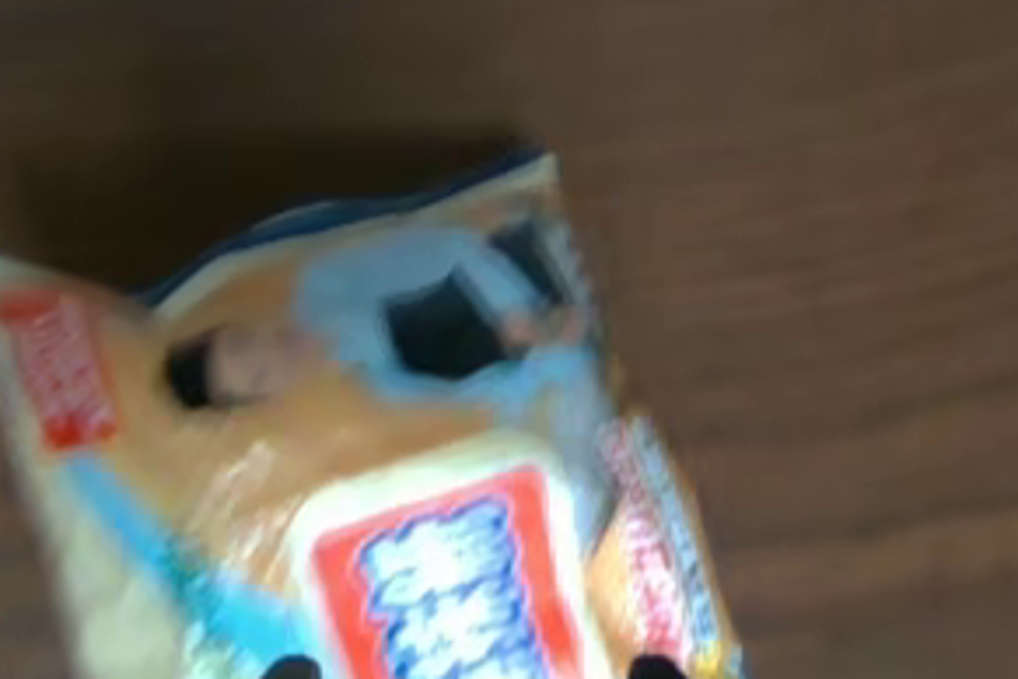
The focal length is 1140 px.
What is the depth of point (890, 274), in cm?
28.5
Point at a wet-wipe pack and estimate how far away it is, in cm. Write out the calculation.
Position in the image: (348, 474)
Endpoints: (75, 665), (659, 448)
Span in the image = √((659 − 75)² + (665 − 448)²) = 623 px
Actual span ≈ 11.5 cm
Depth = focal length × actual span ÷ span in the image = 1140 × 11.5 ÷ 623 = 21.0 cm
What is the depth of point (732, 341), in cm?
27.2
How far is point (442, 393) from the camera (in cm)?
20.2
